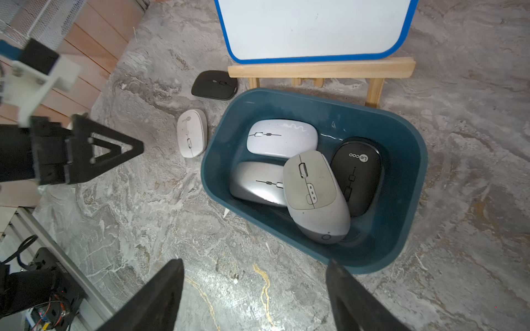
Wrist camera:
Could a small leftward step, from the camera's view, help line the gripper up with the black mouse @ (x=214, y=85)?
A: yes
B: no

A

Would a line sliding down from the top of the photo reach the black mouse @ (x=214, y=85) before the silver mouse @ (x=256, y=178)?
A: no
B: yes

B

